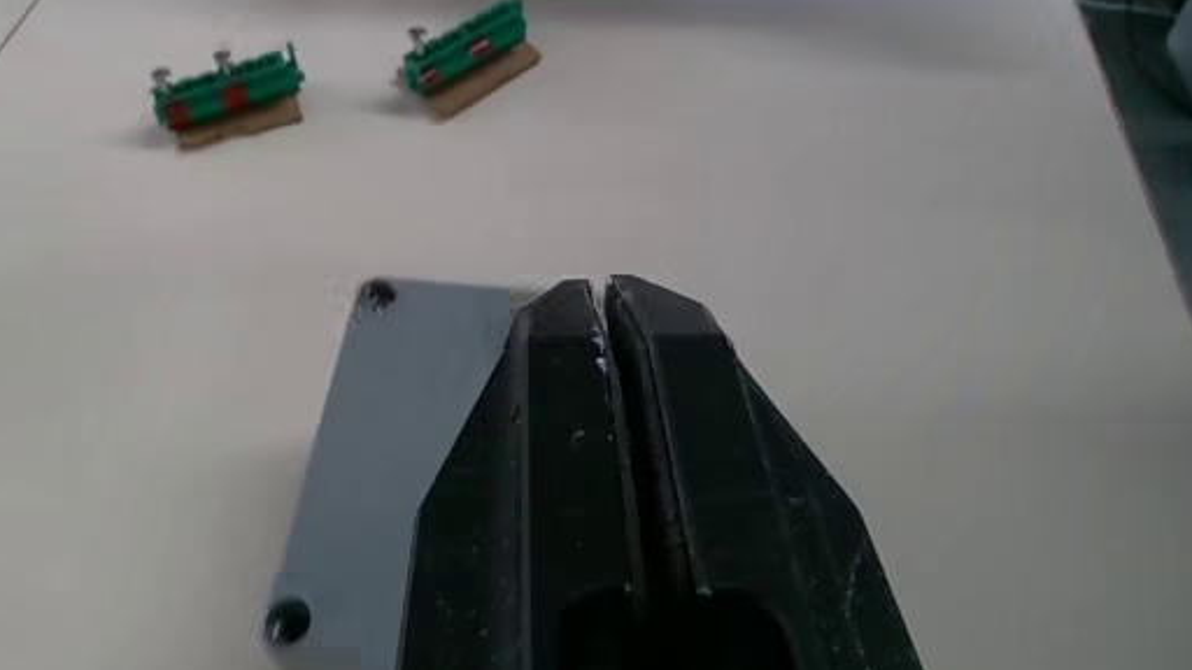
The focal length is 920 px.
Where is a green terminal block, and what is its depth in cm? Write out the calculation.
Location: (492, 33)
Endpoints: (406, 79), (523, 16)
Apparent size = sqrt((523 - 406)^2 + (79 - 16)^2) = 133 px
Real size: about 4.7 cm
Depth = focal length * real size / apparent size = 920 * 4.7 / 133 = 32.5 cm
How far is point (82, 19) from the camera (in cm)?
35.1
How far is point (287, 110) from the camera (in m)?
0.311
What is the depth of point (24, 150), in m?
0.308
